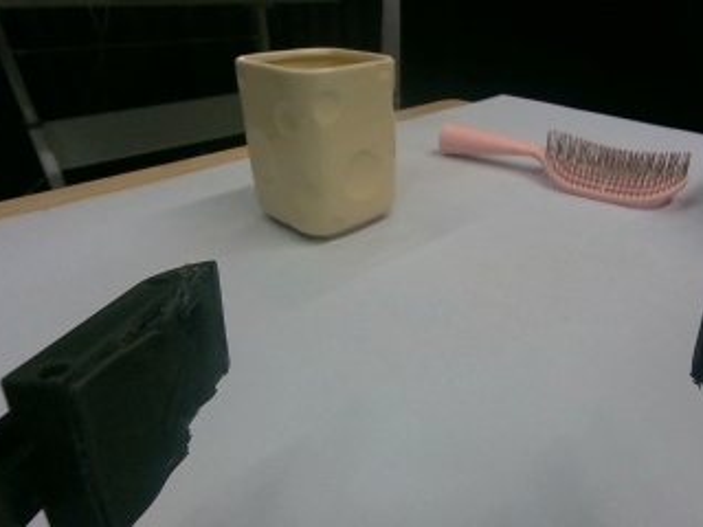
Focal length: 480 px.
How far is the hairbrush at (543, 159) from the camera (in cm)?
42.7
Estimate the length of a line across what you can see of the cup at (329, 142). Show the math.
Actual size ~ 9.8 cm
Edge pixels: (247, 142), (394, 142)
Size in pixels = 394 - 247 = 147 px
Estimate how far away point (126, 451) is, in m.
0.062
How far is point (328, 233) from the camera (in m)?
0.317
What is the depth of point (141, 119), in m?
1.550
